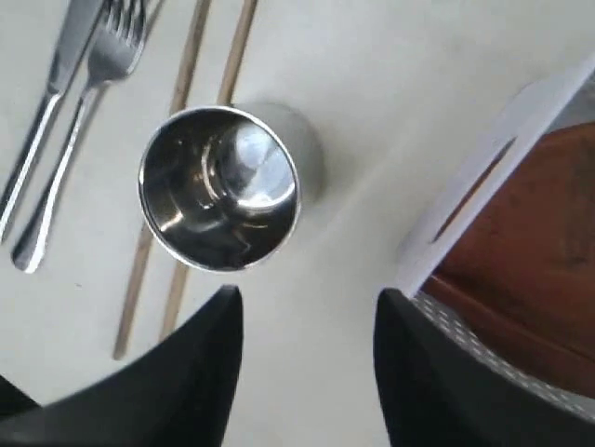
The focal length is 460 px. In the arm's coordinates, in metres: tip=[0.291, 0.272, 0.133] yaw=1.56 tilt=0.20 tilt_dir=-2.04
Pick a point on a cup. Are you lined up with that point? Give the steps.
Cup: at (219, 185)
Where the gripper would land: (341, 201)
Gap right in the picture ≈ -0.068 m
Gap up in the picture ≈ 0.005 m
Picture right, in the arm's axes = (cos(yaw), sin(yaw)) = (cos(1.56), sin(1.56)) = (0.011, 1.000)
Picture up, in the arm's axes = (-sin(yaw), cos(yaw)) = (-1.000, 0.011)
Move = gap right * picture right + gap up * picture up = -0.068 * (0.011, 1.000) + 0.005 * (-1.000, 0.011) = (-0.006, -0.068) m
New position = tip + move = (0.291, 0.272) + (-0.006, -0.068) = (0.285, 0.204) m
Distance to move = sqrt((-0.006)^2 + (-0.068)^2) = 0.068 m
Lined up (within 0.02 m)? 0.068 >= 0.02, so no
